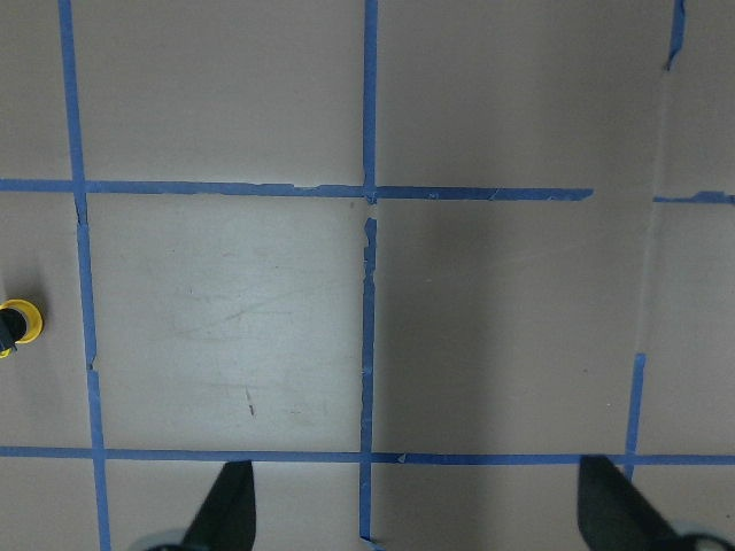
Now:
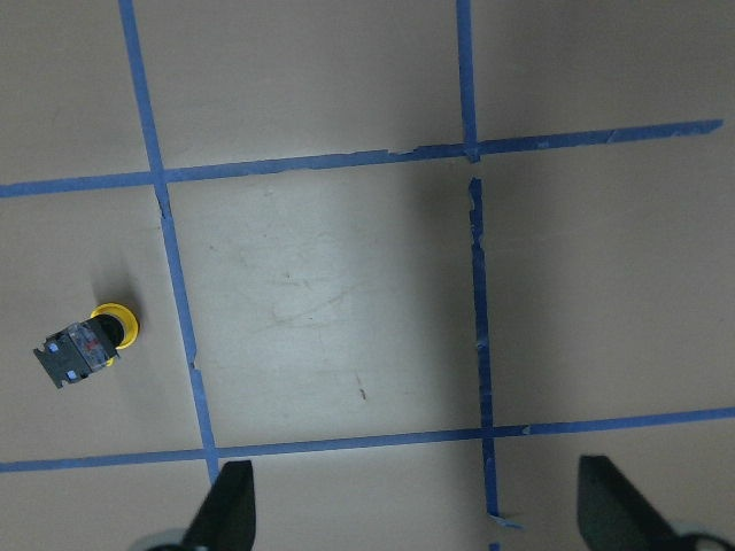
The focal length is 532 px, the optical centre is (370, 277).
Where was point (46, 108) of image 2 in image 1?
out of view
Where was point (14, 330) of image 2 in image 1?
out of view
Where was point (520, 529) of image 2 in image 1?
out of view
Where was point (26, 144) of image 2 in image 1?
out of view
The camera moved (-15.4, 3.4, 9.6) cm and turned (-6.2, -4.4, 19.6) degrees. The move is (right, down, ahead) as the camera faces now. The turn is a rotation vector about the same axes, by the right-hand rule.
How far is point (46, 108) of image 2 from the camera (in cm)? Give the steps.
In image 1: out of view, so can't triangulate
Depth by eye ≈ 34.3 cm
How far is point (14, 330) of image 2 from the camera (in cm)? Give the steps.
In image 1: out of view, so can't triangulate
Depth by eye ≈ 38.4 cm
